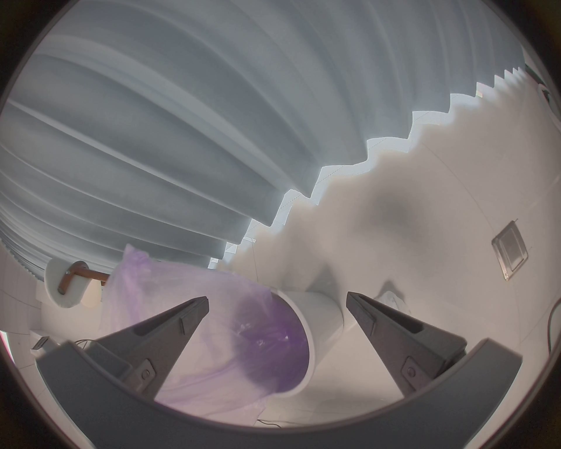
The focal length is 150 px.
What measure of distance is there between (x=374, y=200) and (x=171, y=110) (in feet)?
2.023

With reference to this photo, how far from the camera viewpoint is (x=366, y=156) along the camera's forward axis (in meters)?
0.419

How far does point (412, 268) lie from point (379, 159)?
36.3cm

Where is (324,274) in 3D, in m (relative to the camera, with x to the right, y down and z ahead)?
(0.143, 0.151, 0.456)

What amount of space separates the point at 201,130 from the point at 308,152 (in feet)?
1.071

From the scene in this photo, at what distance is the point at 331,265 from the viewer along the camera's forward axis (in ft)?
1.478

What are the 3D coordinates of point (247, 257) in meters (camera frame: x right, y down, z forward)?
(-0.150, 0.151, 0.708)

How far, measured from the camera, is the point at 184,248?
2.098 feet

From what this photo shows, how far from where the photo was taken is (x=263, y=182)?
539 millimetres

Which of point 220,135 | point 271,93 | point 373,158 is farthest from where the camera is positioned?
point 373,158

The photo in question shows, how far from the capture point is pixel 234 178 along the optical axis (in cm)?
45.7

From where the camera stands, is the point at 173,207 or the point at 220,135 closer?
the point at 220,135

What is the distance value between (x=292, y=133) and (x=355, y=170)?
0.260 metres

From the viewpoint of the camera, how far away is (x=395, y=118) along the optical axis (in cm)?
31.5

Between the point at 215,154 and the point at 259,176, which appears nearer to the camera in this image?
the point at 215,154

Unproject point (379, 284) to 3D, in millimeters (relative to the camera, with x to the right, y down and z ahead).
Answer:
(268, 155, 343)

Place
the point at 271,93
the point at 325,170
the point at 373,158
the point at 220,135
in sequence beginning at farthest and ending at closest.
the point at 325,170 > the point at 373,158 > the point at 220,135 > the point at 271,93

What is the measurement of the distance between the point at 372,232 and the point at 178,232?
756mm

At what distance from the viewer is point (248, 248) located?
0.729 metres

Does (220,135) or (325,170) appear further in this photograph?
(325,170)

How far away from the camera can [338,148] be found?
0.416 m

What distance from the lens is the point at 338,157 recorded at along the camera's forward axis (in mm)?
455

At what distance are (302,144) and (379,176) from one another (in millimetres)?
270
